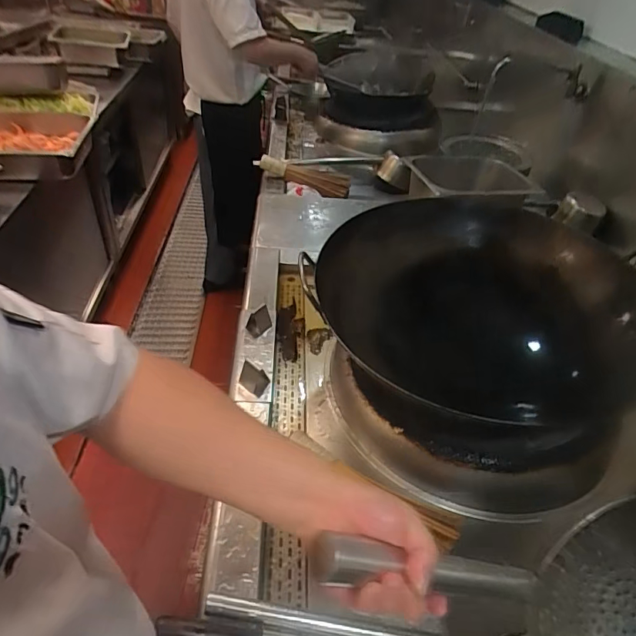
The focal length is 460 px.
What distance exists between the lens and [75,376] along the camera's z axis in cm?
32.3

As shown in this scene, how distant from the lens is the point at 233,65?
1540 millimetres

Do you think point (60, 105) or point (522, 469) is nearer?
point (522, 469)

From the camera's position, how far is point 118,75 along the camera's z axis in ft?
6.626

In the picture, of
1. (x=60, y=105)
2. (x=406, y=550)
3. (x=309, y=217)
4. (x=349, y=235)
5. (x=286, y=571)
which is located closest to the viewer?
(x=406, y=550)

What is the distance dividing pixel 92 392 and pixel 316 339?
0.700 m

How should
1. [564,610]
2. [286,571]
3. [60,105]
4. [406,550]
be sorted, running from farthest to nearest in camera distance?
[60,105] → [286,571] → [564,610] → [406,550]

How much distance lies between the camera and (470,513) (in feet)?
2.417

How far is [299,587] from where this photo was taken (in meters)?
0.642

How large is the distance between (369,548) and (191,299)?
6.690 ft

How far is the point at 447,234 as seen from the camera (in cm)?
98.5

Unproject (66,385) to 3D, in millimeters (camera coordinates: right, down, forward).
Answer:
(-174, 47, 318)

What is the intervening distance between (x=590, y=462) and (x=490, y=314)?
11.28 inches

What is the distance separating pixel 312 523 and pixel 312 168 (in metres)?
1.272

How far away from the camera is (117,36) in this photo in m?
2.045

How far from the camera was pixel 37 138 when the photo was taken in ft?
4.619

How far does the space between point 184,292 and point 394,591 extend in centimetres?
209.1

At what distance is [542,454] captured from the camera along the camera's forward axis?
715mm

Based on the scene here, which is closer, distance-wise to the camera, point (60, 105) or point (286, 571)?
point (286, 571)

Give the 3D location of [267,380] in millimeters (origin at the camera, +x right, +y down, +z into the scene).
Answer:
(-92, 114, 840)

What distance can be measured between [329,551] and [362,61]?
2.475 m

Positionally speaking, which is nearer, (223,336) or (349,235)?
(349,235)

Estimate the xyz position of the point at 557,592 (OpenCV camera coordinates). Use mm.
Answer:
(247, 283, 475)
